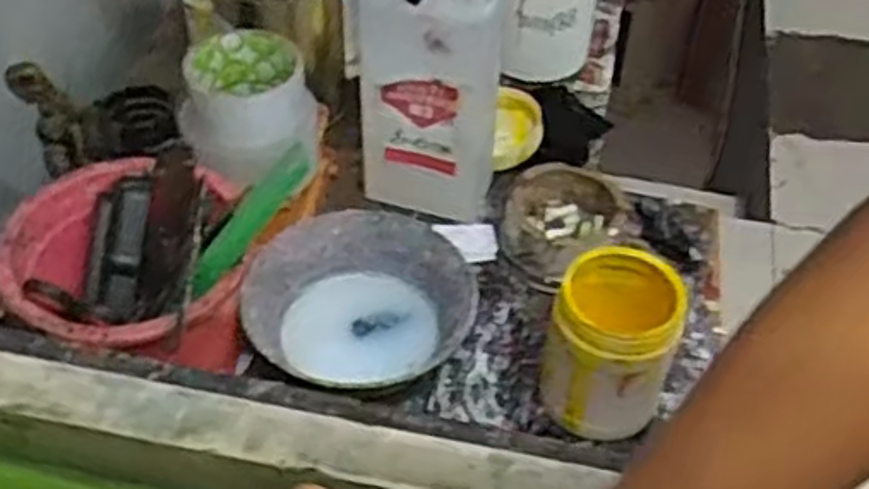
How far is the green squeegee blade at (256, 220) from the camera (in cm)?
58.3
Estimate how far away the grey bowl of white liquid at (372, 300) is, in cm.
73.9
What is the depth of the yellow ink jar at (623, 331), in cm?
69.1
